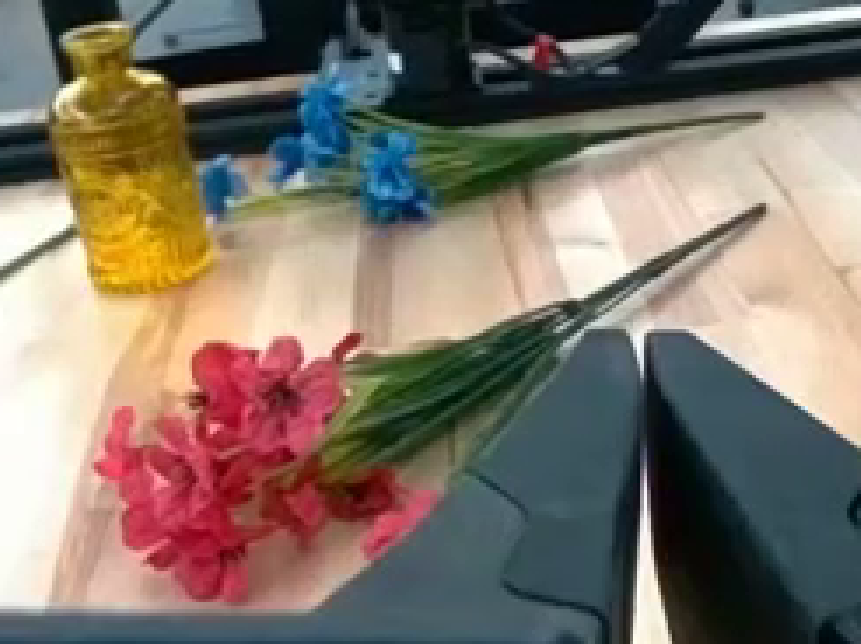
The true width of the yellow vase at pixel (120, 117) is 5.9 centimeters.
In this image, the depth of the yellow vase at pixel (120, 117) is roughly 54.0 centimeters.
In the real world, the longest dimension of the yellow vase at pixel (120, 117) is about 13.2 centimeters.
